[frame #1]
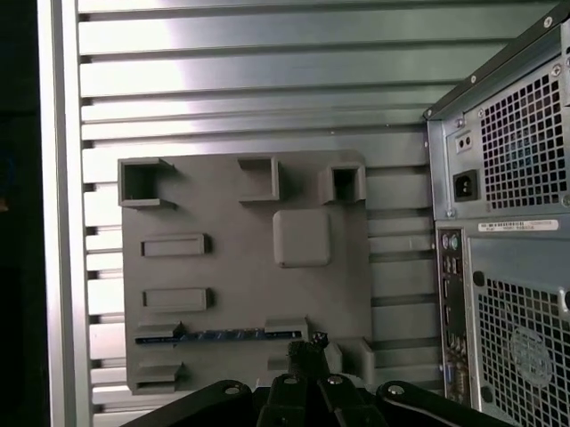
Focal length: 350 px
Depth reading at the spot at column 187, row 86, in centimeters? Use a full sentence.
From the lens, the spot at column 187, row 86 is about 32.3 centimetres away.
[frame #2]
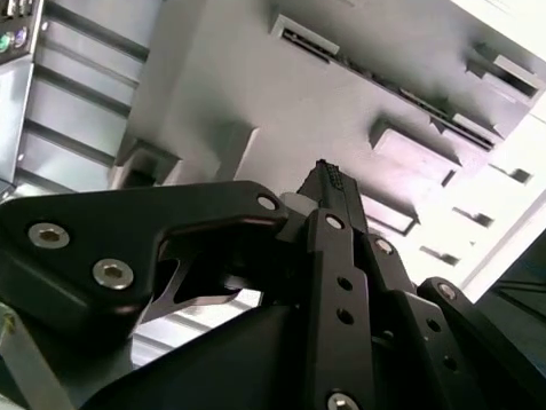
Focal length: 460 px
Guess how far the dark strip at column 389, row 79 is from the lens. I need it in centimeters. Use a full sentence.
Looking through the camera, the dark strip at column 389, row 79 is about 26.5 centimetres away.
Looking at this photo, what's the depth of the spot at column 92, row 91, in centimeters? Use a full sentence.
Along the camera's viewing axis, the spot at column 92, row 91 is 29.4 centimetres out.
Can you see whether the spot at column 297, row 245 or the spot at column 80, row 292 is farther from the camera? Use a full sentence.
Of the spot at column 297, row 245 and the spot at column 80, row 292, the more distant from the viewpoint is the spot at column 297, row 245.
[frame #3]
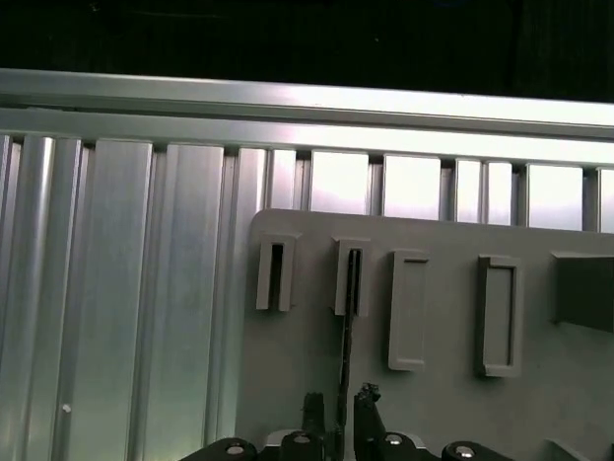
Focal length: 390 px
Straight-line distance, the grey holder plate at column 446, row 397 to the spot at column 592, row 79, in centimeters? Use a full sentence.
A string stretched from the grey holder plate at column 446, row 397 to the spot at column 592, row 79 would measure 117.2 centimetres.
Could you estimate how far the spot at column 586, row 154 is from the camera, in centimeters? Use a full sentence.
Measured from the camera, the spot at column 586, row 154 is 21.5 centimetres away.
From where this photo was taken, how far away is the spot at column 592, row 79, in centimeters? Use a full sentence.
The spot at column 592, row 79 appears at a camera distance of 101.8 centimetres.
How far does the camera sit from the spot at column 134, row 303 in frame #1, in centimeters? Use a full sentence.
The spot at column 134, row 303 in frame #1 has a depth from the camera of 30.7 centimetres.
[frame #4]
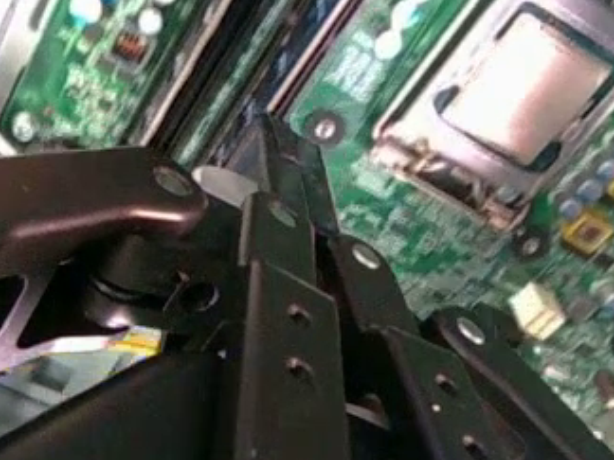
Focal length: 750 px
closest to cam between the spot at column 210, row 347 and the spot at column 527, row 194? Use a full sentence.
Of the spot at column 210, row 347 and the spot at column 527, row 194, the shallower in depth is the spot at column 210, row 347.
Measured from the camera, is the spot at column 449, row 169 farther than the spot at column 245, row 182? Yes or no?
Yes
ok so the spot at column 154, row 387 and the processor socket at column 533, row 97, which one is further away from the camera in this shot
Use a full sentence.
Given the spot at column 154, row 387 and the processor socket at column 533, row 97, the farther one from the lens is the processor socket at column 533, row 97.
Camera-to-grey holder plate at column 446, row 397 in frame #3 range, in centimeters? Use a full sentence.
The camera is separated from the grey holder plate at column 446, row 397 in frame #3 by 19.3 centimetres.
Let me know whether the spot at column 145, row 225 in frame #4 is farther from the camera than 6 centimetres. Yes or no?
Yes
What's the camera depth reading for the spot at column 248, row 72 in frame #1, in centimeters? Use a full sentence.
From where the picture was taken, the spot at column 248, row 72 in frame #1 is about 32.5 centimetres away.
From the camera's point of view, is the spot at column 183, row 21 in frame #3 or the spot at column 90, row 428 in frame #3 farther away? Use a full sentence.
Between the spot at column 90, row 428 in frame #3 and the spot at column 183, row 21 in frame #3, the one lying at greater depth is the spot at column 183, row 21 in frame #3.
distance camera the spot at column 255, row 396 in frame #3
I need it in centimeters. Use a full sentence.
The image puts the spot at column 255, row 396 in frame #3 at a depth of 19.9 centimetres.
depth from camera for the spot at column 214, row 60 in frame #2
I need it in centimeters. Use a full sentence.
The camera is separated from the spot at column 214, row 60 in frame #2 by 27.0 centimetres.
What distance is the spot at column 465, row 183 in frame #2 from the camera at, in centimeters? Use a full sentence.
The spot at column 465, row 183 in frame #2 sits 29.4 centimetres from the camera.
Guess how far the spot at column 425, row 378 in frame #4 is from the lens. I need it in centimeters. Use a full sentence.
The camera is separated from the spot at column 425, row 378 in frame #4 by 9.9 centimetres.
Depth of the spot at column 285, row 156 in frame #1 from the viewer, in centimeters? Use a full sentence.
Along the camera's viewing axis, the spot at column 285, row 156 in frame #1 is 31.7 centimetres out.
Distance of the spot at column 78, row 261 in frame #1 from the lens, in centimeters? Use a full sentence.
The range from the camera to the spot at column 78, row 261 in frame #1 is 31.5 centimetres.
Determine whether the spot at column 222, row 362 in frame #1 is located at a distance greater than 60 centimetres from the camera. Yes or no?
No
